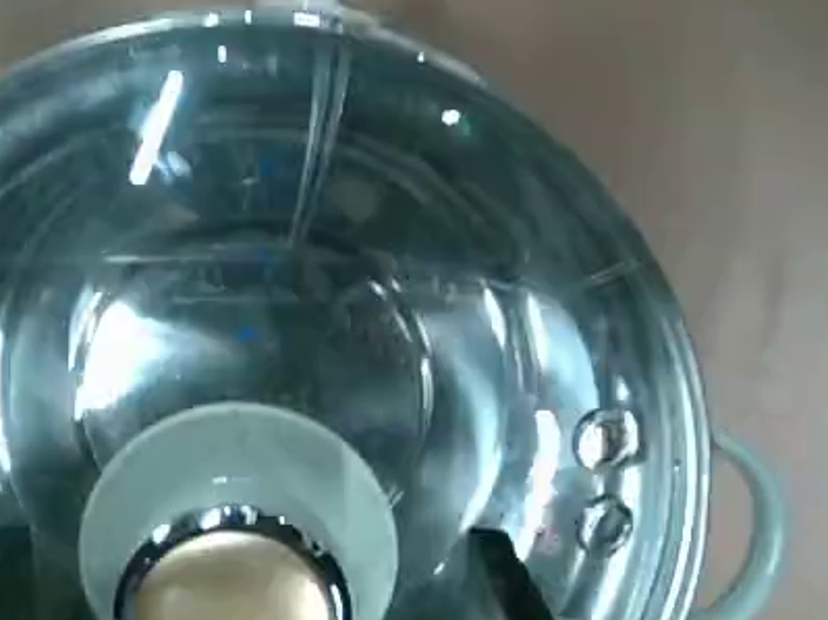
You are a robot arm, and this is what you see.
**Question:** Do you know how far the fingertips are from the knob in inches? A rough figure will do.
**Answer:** 1 in

